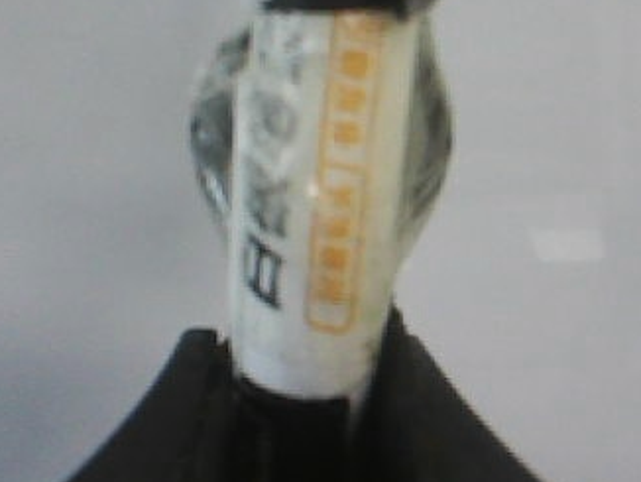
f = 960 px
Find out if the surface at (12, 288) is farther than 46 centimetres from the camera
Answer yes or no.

no

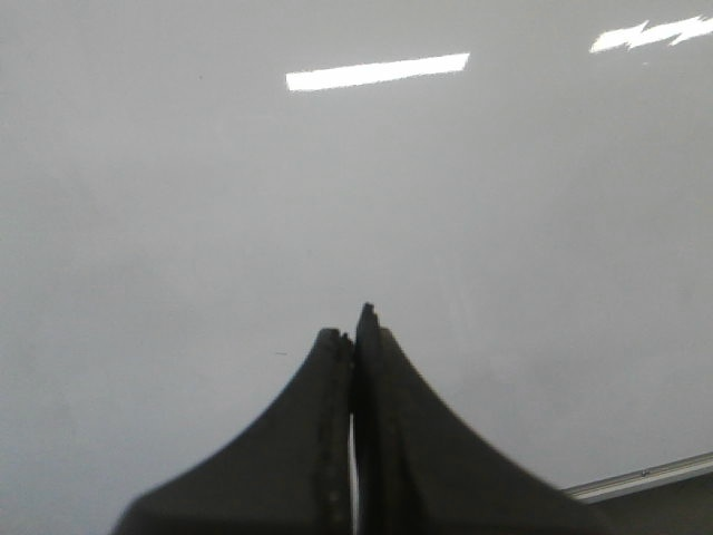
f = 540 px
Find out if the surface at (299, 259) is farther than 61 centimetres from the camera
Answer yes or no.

no

